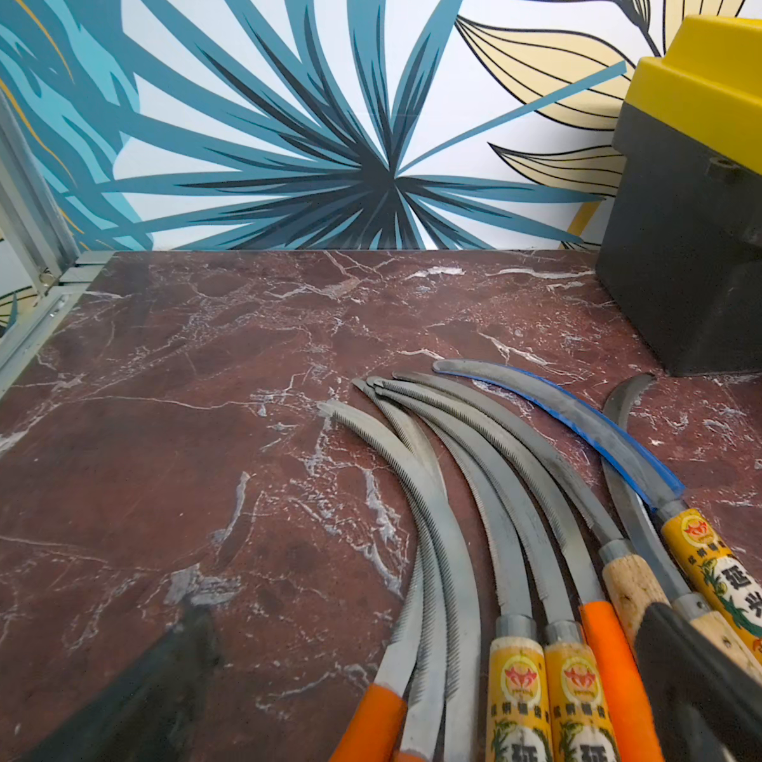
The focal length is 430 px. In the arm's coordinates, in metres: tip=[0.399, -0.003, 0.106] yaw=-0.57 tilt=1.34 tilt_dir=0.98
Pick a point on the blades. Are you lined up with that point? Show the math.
Blades: pixel (478, 475)
Going straight down, the gripper lands at: (408, 730)
Gap right in the picture ≈ 0.034 m
Gap up in the picture ≈ 0.106 m
Picture right, in the arm's axes = (cos(yaw), sin(yaw)) = (cos(-0.57), sin(-0.57)) = (0.842, -0.540)
Picture up, in the arm's axes = (-sin(yaw), cos(yaw)) = (0.540, 0.842)
Move = gap right · picture right + gap up · picture up = 0.034 · (0.842, -0.540) + 0.106 · (0.540, 0.842) = (0.086, 0.071) m
Goal = tip + move = (0.399, -0.003) + (0.086, 0.071) = (0.485, 0.068) m
Length of the move = √(0.086² + 0.071²) = 0.112 m
Lined up (within 0.02 m)? 0.112 ≥ 0.02, so no
